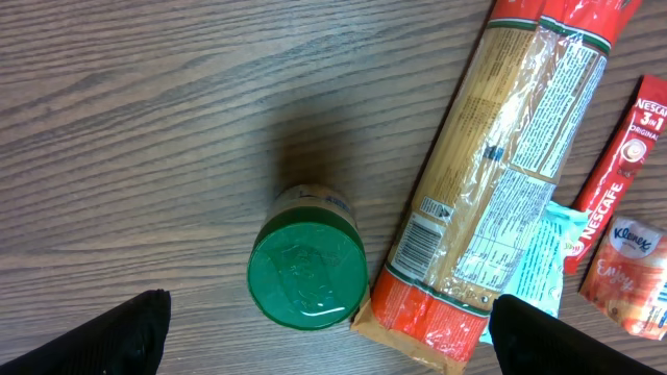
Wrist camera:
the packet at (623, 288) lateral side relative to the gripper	Right
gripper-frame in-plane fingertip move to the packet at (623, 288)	21.2 centimetres to the right, 9.7 centimetres down
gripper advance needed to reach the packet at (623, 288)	12.1 centimetres
